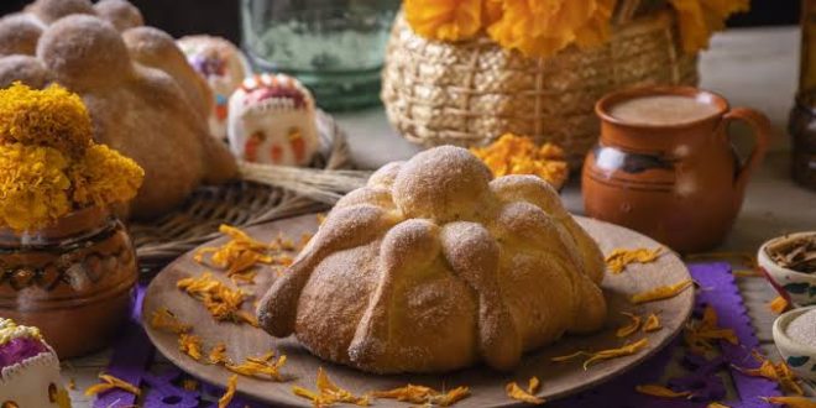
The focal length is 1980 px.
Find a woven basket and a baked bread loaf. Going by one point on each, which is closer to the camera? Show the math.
Woven basket: pixel (523, 85), depth ≈ 117.4 cm
Baked bread loaf: pixel (439, 272), depth ≈ 92.4 cm
Compare the depths: 92.4 < 117.4
Closer to the camera: baked bread loaf
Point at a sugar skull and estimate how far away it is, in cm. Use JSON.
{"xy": [216, 73], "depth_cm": 127.5}
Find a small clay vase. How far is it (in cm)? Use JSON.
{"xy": [671, 171], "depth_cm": 107.5}
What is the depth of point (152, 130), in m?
1.129
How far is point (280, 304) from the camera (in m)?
0.941
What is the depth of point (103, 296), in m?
0.975
